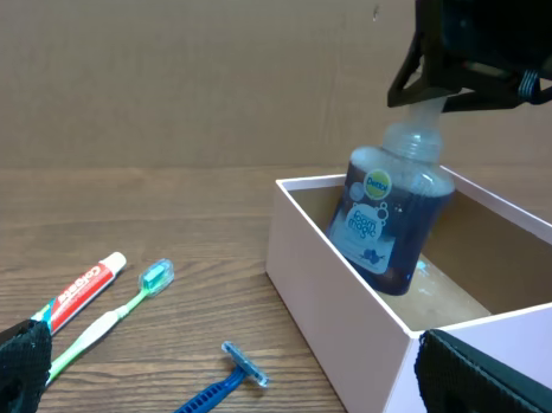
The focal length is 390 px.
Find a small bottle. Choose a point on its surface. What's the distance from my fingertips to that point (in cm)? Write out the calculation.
Where the fingertips would meet: at (229, 343), depth ~ 9.5 cm
Small bottle: at (398, 184), depth ~ 26.8 cm
Ahead = object depth - fingertip depth = 26.8 - 9.5 = 17.3 cm
Right of the fingertips ~ 11.7 cm
Down from the fingertips ~ -5.0 cm
Distance = sqrt(ahead**2 + right**2 + down**2) = sqrt(17.3**2 + 11.7**2 + (-5.0)**2) = 21.5 cm
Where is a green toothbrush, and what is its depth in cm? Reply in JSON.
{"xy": [155, 278], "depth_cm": 35.1}
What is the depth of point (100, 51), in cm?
51.8
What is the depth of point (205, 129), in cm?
59.1
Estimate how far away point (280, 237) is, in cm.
34.2
